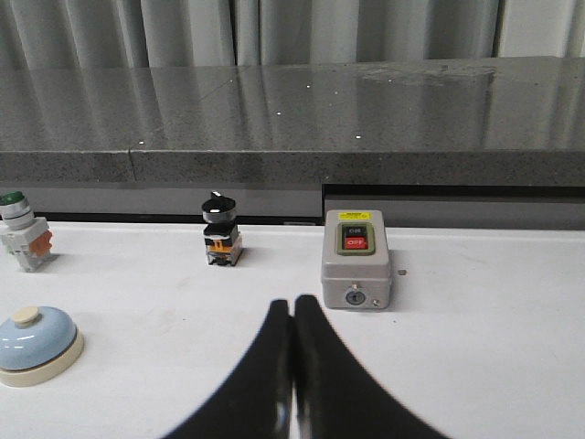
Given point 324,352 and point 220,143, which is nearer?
point 324,352

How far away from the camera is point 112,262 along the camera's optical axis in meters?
0.486

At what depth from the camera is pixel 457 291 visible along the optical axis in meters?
0.412

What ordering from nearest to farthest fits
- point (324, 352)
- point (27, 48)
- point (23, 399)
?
1. point (324, 352)
2. point (23, 399)
3. point (27, 48)

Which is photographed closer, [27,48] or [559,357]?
[559,357]

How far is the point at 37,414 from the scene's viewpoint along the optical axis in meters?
0.313

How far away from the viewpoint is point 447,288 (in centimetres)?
41.7

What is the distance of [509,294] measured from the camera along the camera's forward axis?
404 mm

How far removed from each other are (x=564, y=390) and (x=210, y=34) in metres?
0.991

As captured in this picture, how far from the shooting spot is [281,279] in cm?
44.3

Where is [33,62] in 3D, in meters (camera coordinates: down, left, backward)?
(-0.377, 0.660, -1.171)

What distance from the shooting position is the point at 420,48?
103.6 cm

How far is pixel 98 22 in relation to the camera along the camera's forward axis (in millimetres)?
1123

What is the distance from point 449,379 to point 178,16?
1.033 m

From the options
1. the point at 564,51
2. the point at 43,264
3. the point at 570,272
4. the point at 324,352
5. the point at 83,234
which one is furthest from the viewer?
the point at 564,51

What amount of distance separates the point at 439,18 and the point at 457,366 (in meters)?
0.895

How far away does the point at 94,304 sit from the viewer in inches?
16.63

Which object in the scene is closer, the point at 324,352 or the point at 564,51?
the point at 324,352

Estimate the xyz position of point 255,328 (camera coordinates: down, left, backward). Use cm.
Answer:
(10.2, 2.9, -38.2)

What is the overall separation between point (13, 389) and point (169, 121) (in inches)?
15.42

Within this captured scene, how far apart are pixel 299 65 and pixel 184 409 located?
2.785 ft

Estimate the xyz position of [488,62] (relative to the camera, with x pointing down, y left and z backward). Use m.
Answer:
(-0.304, -0.413, -0.943)
